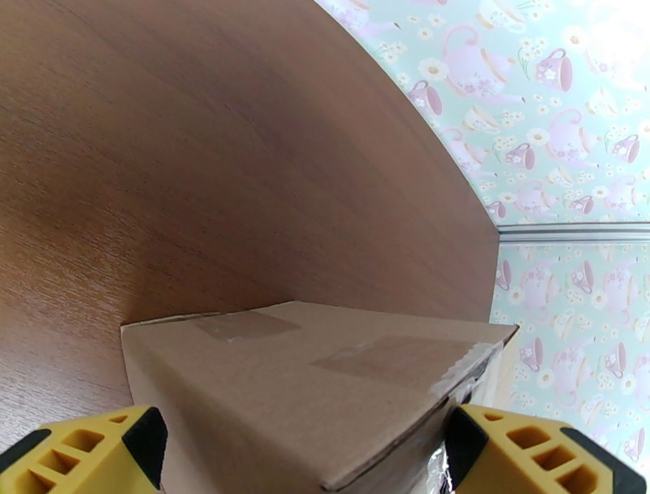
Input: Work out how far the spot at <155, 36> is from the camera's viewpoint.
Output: 0.174 m
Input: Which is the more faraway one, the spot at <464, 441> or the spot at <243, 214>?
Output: the spot at <243, 214>
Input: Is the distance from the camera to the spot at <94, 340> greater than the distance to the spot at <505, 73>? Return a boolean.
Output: false
